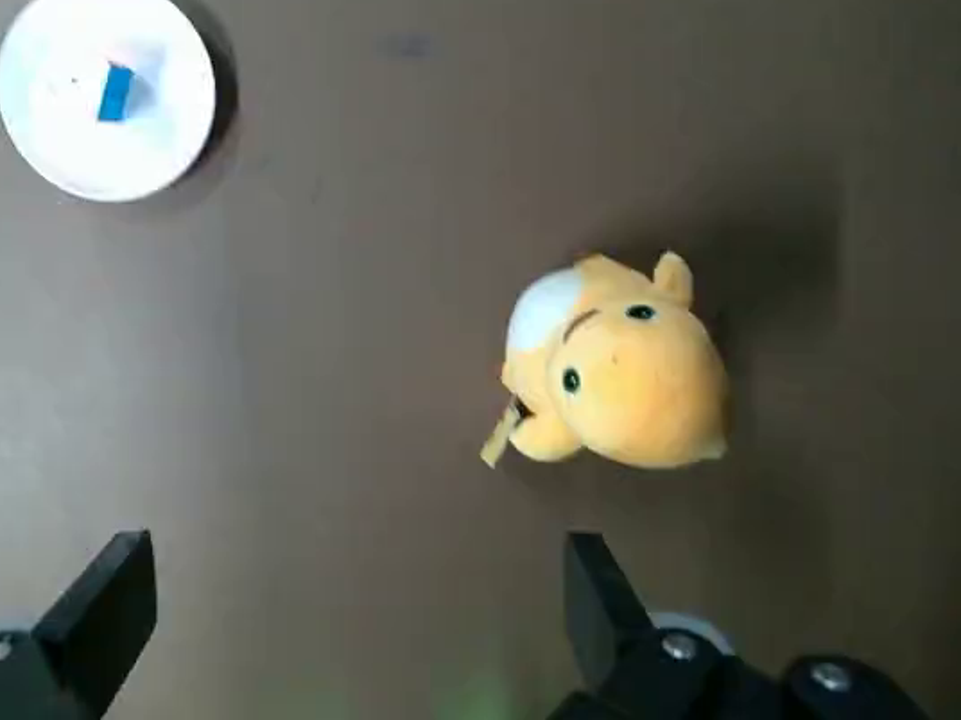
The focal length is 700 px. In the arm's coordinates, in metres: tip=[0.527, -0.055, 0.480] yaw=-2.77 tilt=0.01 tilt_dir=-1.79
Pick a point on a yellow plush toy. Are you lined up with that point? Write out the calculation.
Yellow plush toy: pixel (617, 391)
Spot straight below the gripper: (393, 297)
Error right in the image ≈ 0.137 m
Error up in the image ≈ -0.033 m
Image right, in the arm's axes = (cos(yaw), sin(yaw)) = (cos(-2.77), sin(-2.77)) = (-0.932, -0.363)
Image up, in the arm's axes = (-sin(yaw), cos(yaw)) = (0.363, -0.932)
Move = error right × image right + error up × image up = 0.137 × (-0.932, -0.363) + (-0.033) × (0.363, -0.932) = (-0.140, -0.019) m
New position = tip + move = (0.527, -0.055) + (-0.140, -0.019) = (0.387, -0.074) m
Distance to move = √((-0.140)² + (-0.019)²) = 0.141 m
Lined up (within 0.02 m)? 0.141 ≥ 0.02, so no
